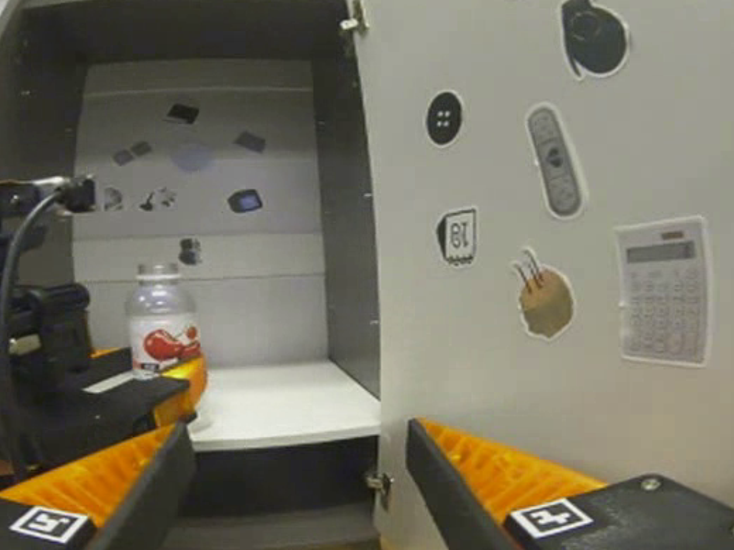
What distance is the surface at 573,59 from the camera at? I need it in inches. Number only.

6.3

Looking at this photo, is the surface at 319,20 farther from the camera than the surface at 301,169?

no

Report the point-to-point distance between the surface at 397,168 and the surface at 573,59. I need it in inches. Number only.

7.9

